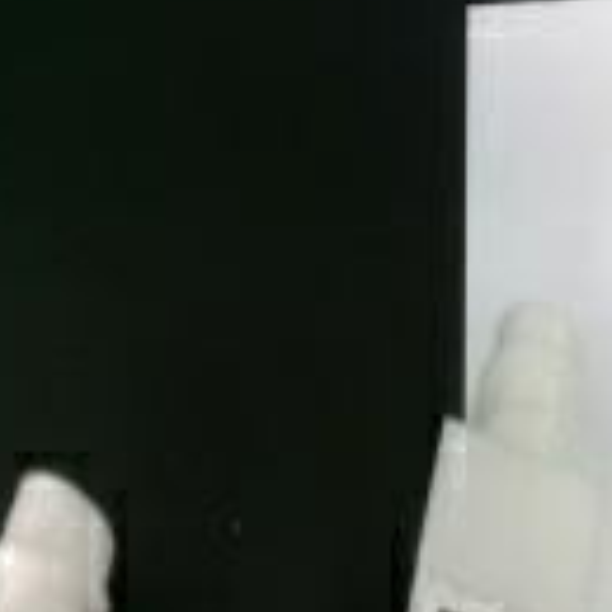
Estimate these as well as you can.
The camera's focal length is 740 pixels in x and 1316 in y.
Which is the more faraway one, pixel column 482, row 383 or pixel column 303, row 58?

Pixel column 303, row 58.

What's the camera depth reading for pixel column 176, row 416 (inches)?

7.4 inches.

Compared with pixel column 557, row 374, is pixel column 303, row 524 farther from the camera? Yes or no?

Yes.

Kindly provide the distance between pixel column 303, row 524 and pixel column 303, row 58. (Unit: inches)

3.7 inches.

